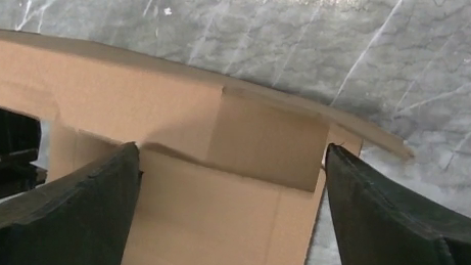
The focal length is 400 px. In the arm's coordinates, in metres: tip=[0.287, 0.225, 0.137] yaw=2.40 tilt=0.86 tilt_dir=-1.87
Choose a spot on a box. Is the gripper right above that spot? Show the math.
Box: at (232, 147)
Where the gripper would land: (231, 154)
Offset right in the image ≈ 0.003 m
Offset up in the image ≈ 0.004 m
Image right, in the arm's axes = (cos(yaw), sin(yaw)) = (cos(2.40), sin(2.40)) = (-0.737, 0.675)
Image up, in the arm's axes = (-sin(yaw), cos(yaw)) = (-0.675, -0.737)
Move = offset right · image right + offset up · image up = 0.003 · (-0.737, 0.675) + 0.004 · (-0.675, -0.737) = (-0.005, -0.001) m
Target = tip + move = (0.287, 0.225) + (-0.005, -0.001) = (0.282, 0.224) m
Distance to move = √((-0.005)² + (-0.001)²) = 0.005 m
Lined up (within 0.02 m)? 0.005 < 0.02, so yes
